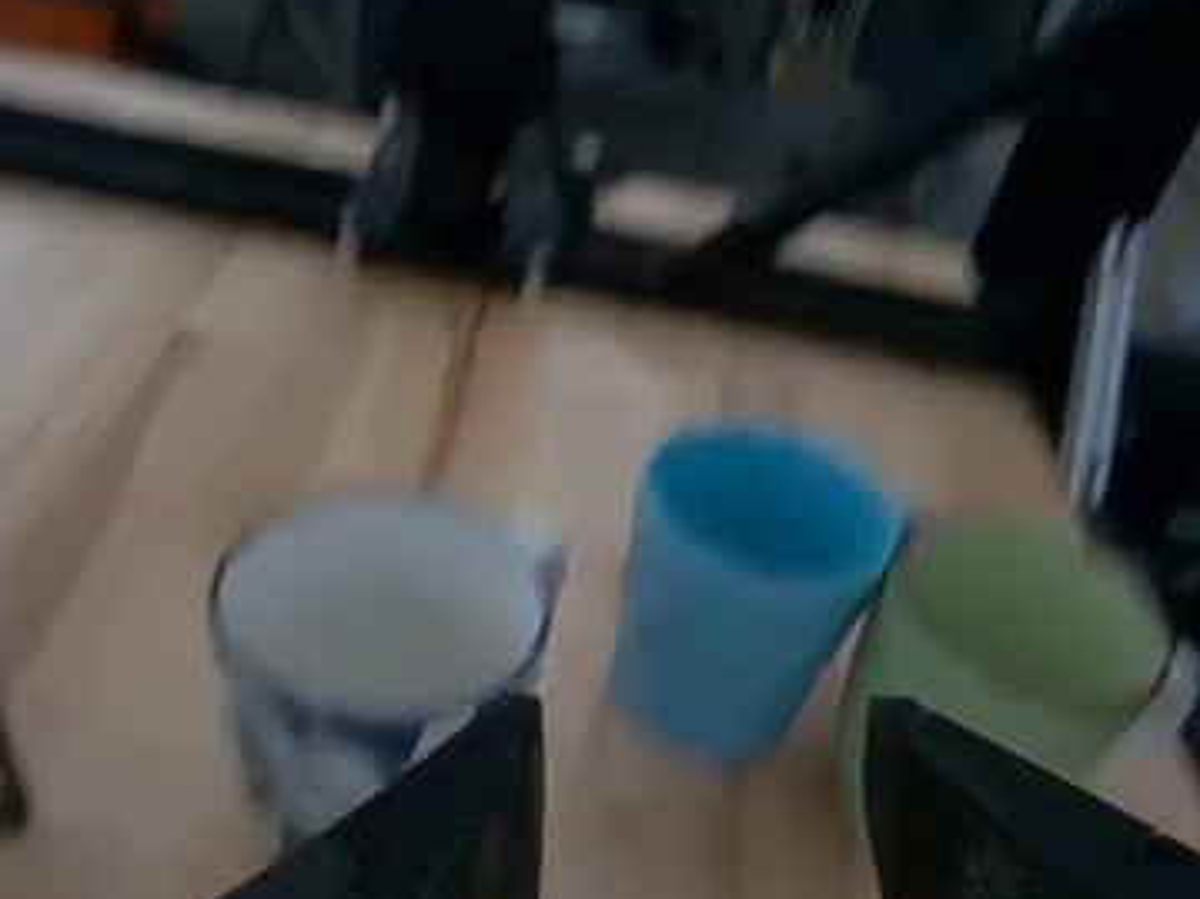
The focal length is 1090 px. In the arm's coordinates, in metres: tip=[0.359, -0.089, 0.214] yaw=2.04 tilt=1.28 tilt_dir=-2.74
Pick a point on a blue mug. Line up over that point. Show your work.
Blue mug: at (767, 526)
Spot straight below the gripper: below the picture
Error right in the picture ≈ 0.077 m
Error up in the picture ≈ 0.263 m
Picture right, in the arm's axes = (cos(yaw), sin(yaw)) = (cos(2.04), sin(2.04)) = (-0.452, 0.892)
Picture up, in the arm's axes = (-sin(yaw), cos(yaw)) = (-0.892, -0.452)
Move = error right × picture right + error up × picture up = 0.077 × (-0.452, 0.892) + 0.263 × (-0.892, -0.452) = (-0.269, -0.050) m
New position = tip + move = (0.359, -0.089) + (-0.269, -0.050) = (0.090, -0.139) m
Length of the move = √((-0.269)² + (-0.050)²) = 0.274 m
Already lined up (within 0.02 m)? 0.274 ≥ 0.02, so no
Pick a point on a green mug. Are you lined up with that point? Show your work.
Green mug: at (1011, 636)
Spot straight below the gripper: below the picture
Error right in the picture ≈ 0.156 m
Error up in the picture ≈ 0.209 m
Picture right, in the arm's axes = (cos(yaw), sin(yaw)) = (cos(2.04), sin(2.04)) = (-0.452, 0.892)
Picture up, in the arm's axes = (-sin(yaw), cos(yaw)) = (-0.892, -0.452)
Move = error right × picture right + error up × picture up = 0.156 × (-0.452, 0.892) + 0.209 × (-0.892, -0.452) = (-0.257, 0.045) m
New position = tip + move = (0.359, -0.089) + (-0.257, 0.045) = (0.102, -0.044) m
Length of the move = √((-0.257)² + 0.045²) = 0.261 m
Lined up (within 0.02 m)? 0.261 ≥ 0.02, so no
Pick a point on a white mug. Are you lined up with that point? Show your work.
White mug: at (382, 609)
Spot straight below the gripper: below the picture
Error right in the picture ≈ -0.050 m
Error up in the picture ≈ 0.144 m
Picture right, in the arm's axes = (cos(yaw), sin(yaw)) = (cos(2.04), sin(2.04)) = (-0.452, 0.892)
Picture up, in the arm's axes = (-sin(yaw), cos(yaw)) = (-0.892, -0.452)
Move = error right × picture right + error up × picture up = -0.050 × (-0.452, 0.892) + 0.144 × (-0.892, -0.452) = (-0.106, -0.110) m
New position = tip + move = (0.359, -0.089) + (-0.106, -0.110) = (0.253, -0.199) m
Length of the move = √((-0.106)² + (-0.110)²) = 0.153 m
Lined up (within 0.02 m)? 0.153 ≥ 0.02, so no
